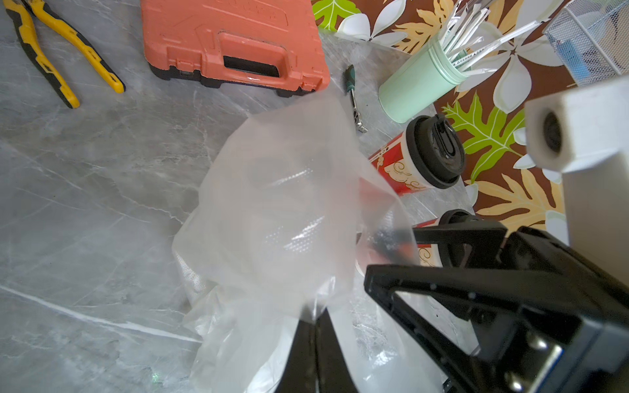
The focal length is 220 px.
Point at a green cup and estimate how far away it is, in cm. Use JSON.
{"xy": [427, 77], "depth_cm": 43.7}
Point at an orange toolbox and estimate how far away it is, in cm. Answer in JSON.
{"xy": [213, 43], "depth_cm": 29.0}
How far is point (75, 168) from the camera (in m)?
0.236
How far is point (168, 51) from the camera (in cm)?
26.8
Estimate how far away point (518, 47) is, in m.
0.538
